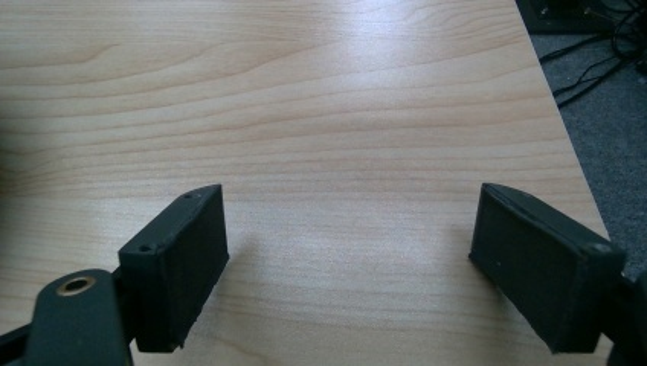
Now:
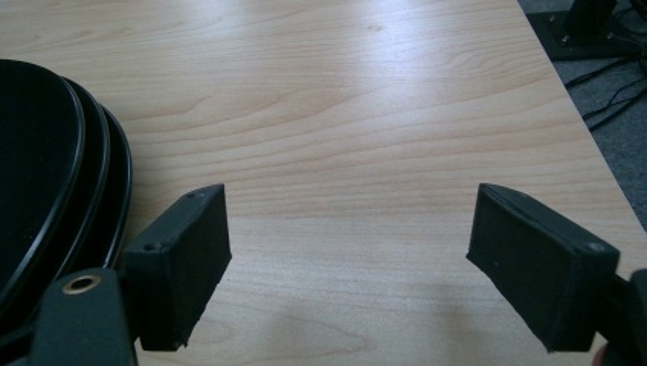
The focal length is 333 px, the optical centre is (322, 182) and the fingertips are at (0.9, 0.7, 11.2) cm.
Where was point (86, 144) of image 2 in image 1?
out of view
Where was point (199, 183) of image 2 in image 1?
[88, 153]
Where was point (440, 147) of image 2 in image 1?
[386, 119]
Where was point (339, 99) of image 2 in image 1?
[274, 55]
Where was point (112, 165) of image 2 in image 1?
out of view
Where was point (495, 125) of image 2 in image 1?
[452, 96]
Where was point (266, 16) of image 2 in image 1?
out of view
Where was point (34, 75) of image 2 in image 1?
out of view
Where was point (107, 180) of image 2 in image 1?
out of view
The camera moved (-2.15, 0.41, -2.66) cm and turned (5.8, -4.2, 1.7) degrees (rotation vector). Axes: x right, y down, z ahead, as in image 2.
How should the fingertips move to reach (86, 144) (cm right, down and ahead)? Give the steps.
Match in image 1: out of view, so can't triangulate
Estimated depth ≈ 12.8 cm
Right of the camera = (x - centre x) * depth / focal length = (86 - 322) * 12.8 / 333 = -9.1 cm
Down from the camera = (y - centre y) * depth / focal length = (144 - 182) * 12.8 / 333 = -1.5 cm
From the fingertips = (right, down, depth) - fingertips = (-9.1, -1.5, 12.8) - (0.9, 0.7, 11.2) = (-10.0, -2.2, 1.6) cm
Between the fingers? no
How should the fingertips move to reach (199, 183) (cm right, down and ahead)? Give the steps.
Match in image 1: (88, 153)
Lens distortion: small
With the camera's turn undone = (88, 153) rotated by (-5.8, 4.2, -1.7) degrees = (123, 194)
Shift in x = 123 - 199 = -76 px
Pixels from centre = 123 - 322 = -199 px
Depth = (focal length * move right - pixels from centre * move ahead) / shift = (333 * (-2.15) - (-199) * (-2.66)) / (-76) = (-715.95 - 529.34) / (-76) = -1245.29 / (-76) = 16.4 cm
Right of the camera = (x - centre x) * depth / focal length = (199 - 322) * 16.4 / 333 = -6.1 cm
Down from the camera = (y - centre y) * depth / focal length = (183 - 182) * 16.4 / 333 = 0.0 cm
From the fingertips = (right, down, depth) - fingertips = (-6.1, 0.0, 16.4) - (0.9, 0.7, 11.2) = (-7.0, -0.7, 5.2) cm
Between the fingers? no
